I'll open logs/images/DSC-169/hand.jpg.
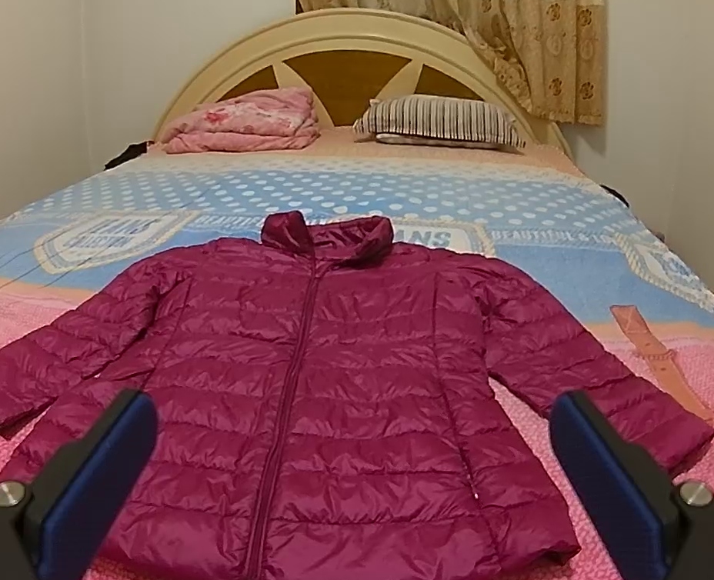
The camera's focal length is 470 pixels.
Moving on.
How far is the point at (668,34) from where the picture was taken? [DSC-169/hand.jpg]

1.5 metres.

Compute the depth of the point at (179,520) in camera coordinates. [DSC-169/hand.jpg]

0.3 metres.

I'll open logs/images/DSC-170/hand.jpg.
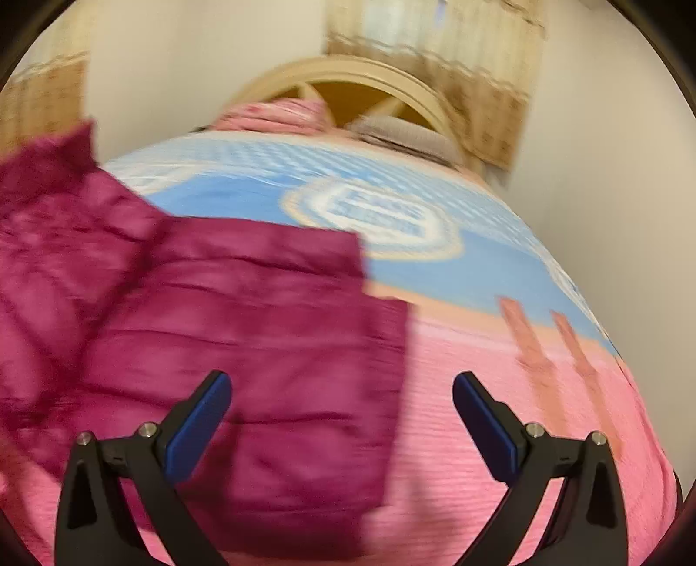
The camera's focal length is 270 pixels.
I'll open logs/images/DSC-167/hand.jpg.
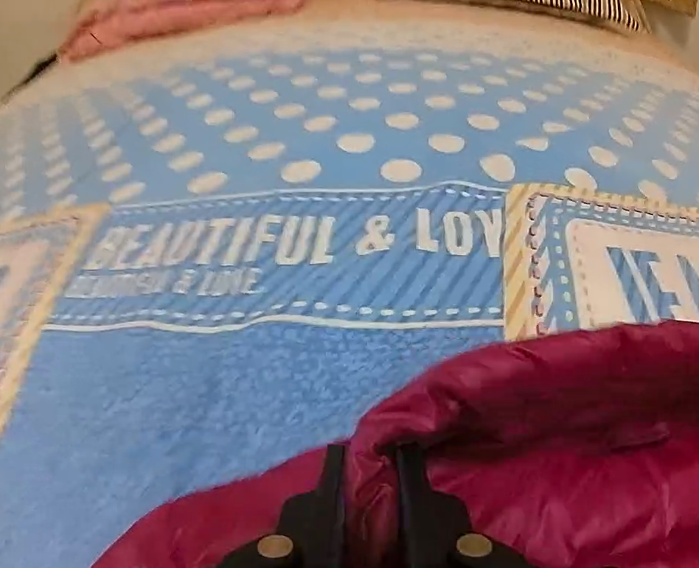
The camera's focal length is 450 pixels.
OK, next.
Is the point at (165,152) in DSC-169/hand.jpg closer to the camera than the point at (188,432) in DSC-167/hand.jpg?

No.

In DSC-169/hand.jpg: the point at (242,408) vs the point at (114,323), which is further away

The point at (114,323).

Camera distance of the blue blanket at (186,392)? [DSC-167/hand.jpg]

0.2 metres.

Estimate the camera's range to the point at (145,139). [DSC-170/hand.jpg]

1.3 metres.

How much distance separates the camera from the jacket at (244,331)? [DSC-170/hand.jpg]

0.2 metres.

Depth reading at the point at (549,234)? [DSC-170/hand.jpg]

1.4 metres.

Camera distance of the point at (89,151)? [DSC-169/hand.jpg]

2.1 metres.

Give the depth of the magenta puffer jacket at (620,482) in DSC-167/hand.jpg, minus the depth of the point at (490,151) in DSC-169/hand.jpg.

-1.4 metres.

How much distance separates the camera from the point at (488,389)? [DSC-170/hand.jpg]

0.2 metres.

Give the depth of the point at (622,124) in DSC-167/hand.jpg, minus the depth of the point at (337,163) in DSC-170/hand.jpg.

-0.3 metres.

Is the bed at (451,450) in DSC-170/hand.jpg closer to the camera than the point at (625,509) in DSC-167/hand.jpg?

No.

